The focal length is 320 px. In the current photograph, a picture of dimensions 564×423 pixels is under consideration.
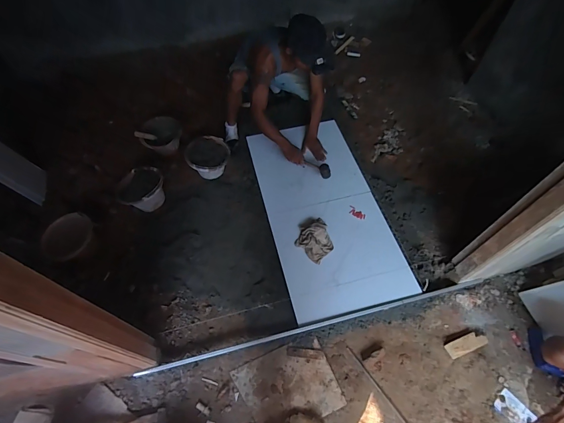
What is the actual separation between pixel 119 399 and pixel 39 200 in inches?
45.96

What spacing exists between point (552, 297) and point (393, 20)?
207.6 centimetres

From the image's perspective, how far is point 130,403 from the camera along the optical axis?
4.026 feet

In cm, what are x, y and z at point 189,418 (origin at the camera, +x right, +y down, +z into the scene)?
(-35.6, 78.8, 122.3)

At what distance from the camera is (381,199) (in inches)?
68.21

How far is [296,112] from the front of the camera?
2.040 m

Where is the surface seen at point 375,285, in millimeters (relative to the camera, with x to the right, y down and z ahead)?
(431, 342, 1483)

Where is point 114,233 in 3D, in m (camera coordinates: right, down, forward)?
(-0.818, 0.104, 1.525)

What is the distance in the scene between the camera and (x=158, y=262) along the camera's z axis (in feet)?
5.072

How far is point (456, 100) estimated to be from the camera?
211.2 centimetres

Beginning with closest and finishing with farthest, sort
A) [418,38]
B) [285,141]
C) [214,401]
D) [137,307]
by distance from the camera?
[214,401] → [137,307] → [285,141] → [418,38]

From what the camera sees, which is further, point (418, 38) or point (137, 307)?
point (418, 38)

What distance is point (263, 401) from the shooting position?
50.12 inches

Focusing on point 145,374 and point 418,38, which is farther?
point 418,38

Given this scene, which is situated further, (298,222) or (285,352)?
(298,222)

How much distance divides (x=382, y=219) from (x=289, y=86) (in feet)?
3.093

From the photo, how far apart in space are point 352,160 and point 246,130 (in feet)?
2.135

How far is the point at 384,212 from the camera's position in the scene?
165.4 cm

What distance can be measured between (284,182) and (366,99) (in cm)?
93.7

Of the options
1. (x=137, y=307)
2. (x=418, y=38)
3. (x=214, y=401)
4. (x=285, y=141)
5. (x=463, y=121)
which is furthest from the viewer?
(x=418, y=38)

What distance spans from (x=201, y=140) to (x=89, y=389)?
121.4 cm

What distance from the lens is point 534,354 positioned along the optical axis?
1355 millimetres

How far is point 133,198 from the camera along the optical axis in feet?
5.176
